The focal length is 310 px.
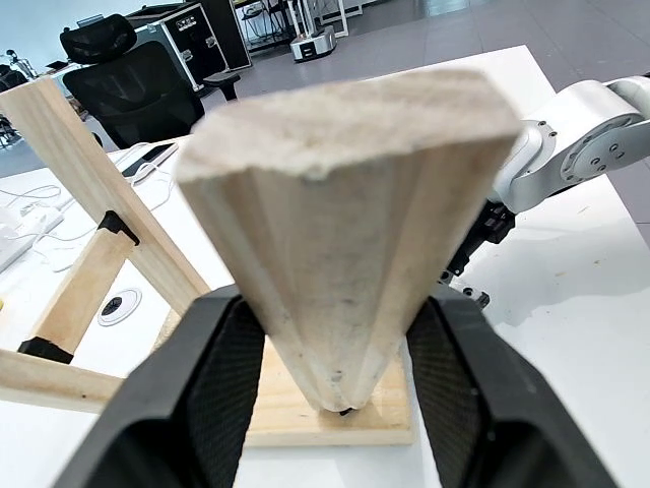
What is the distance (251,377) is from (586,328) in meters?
0.253

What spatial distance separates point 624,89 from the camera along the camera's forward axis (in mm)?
210

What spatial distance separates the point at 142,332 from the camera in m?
0.311

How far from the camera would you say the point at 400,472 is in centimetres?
18.7

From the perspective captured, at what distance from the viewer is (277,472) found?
201 millimetres

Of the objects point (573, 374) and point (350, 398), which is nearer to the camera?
point (350, 398)

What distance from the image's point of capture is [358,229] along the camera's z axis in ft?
0.176

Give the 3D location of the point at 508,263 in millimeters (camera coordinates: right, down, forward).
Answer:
(158, -2, 275)

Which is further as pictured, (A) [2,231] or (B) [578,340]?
(A) [2,231]

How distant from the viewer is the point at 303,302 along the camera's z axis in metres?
0.069

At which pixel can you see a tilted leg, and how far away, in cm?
(345, 233), 5.4 cm

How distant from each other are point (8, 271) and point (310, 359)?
1.960 feet

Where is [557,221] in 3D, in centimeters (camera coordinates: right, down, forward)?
(21.6, -4.2, 29.5)

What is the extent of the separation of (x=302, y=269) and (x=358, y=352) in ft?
0.133

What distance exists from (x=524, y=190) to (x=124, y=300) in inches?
15.79

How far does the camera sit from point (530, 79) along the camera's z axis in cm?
49.2

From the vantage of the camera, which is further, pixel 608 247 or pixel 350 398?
pixel 608 247

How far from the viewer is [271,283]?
65mm
